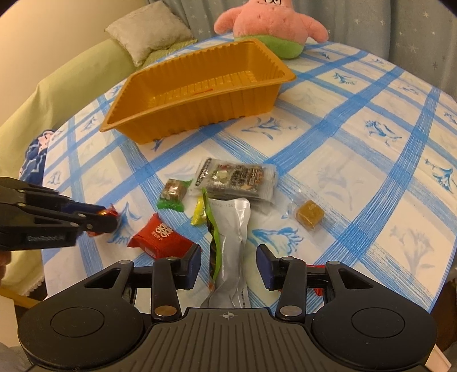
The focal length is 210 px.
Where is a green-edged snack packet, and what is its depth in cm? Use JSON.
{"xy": [170, 199], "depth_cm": 22.1}
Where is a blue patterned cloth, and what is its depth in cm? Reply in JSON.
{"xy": [359, 136], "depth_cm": 23.5}
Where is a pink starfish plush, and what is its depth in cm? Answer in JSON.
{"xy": [273, 22], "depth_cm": 30.9}
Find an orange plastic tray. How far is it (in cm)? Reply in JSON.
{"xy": [230, 80], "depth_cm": 36.7}
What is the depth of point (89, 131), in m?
0.393
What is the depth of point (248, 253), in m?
0.183
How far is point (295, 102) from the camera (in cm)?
29.5
